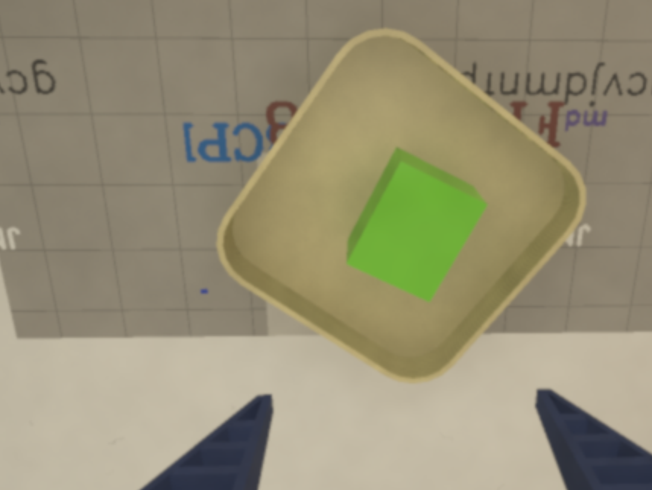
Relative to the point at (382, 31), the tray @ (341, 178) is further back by 4 cm.
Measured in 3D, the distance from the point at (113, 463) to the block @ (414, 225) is 23 cm.
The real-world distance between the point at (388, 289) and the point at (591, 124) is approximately 13 cm.
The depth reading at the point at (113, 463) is 34 cm.
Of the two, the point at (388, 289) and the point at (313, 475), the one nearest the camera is the point at (388, 289).
